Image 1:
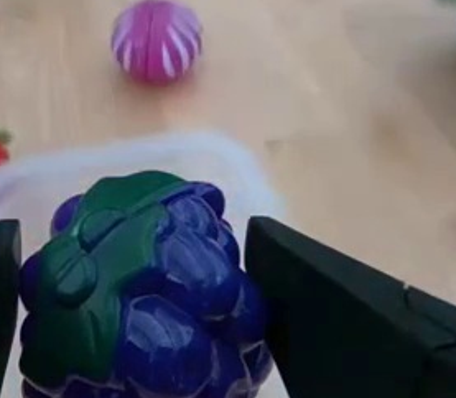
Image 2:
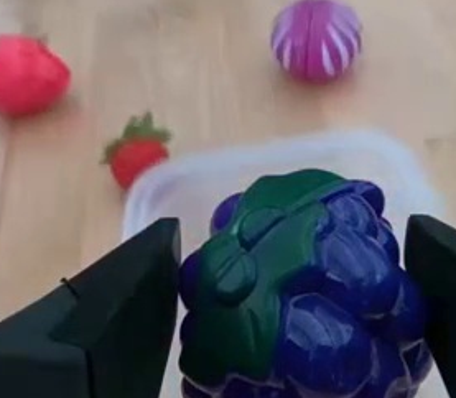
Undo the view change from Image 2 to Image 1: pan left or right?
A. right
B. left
B. left
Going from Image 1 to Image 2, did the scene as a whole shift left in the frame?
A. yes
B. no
B. no
